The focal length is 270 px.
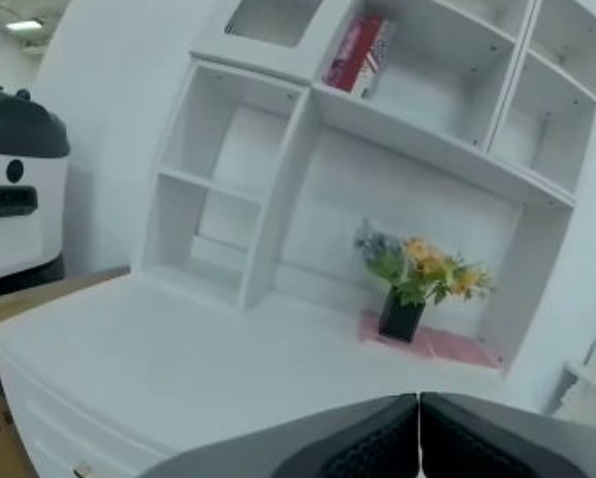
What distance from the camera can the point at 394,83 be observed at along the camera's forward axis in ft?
2.390

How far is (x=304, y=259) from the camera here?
2.674 ft

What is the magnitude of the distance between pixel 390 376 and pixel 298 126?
55.0 cm

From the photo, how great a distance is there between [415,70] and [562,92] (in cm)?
44.0

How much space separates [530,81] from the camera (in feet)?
1.684

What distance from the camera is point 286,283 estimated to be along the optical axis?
0.819m

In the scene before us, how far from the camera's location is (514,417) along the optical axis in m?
0.054

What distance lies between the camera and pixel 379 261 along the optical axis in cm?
67.9

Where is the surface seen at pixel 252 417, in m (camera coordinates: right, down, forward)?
(-0.074, 0.226, 0.329)

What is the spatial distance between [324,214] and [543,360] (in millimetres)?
1007

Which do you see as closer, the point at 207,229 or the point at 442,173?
the point at 442,173

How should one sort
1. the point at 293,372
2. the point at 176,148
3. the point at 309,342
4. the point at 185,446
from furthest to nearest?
the point at 176,148 → the point at 309,342 → the point at 293,372 → the point at 185,446

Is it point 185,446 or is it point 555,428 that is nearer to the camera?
point 555,428

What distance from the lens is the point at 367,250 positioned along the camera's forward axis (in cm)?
71.9

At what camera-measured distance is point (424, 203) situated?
0.734m

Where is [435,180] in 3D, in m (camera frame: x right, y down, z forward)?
(0.389, -0.183, 0.722)

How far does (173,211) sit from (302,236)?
1.138 feet

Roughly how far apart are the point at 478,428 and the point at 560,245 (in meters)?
0.713

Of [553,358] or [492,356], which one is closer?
[492,356]

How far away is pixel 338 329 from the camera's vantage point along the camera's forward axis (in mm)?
657

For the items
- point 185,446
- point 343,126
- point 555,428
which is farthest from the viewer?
point 343,126

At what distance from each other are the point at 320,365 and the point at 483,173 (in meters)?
0.605

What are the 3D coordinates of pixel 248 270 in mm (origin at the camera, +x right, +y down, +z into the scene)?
(-105, 65, 605)
